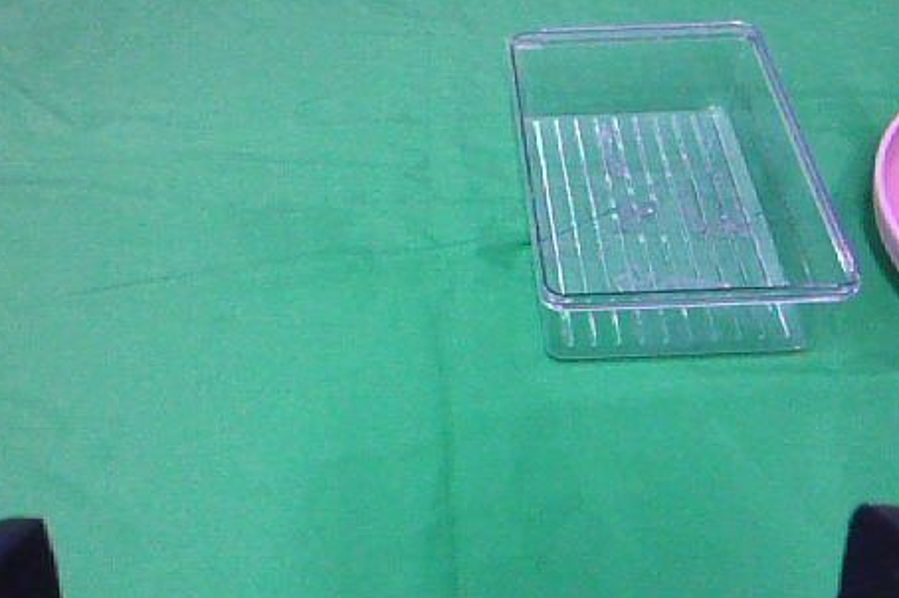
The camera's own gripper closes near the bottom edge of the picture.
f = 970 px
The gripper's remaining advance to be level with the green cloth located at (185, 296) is thirty-five centimetres.
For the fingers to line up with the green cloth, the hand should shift twelve centimetres left.
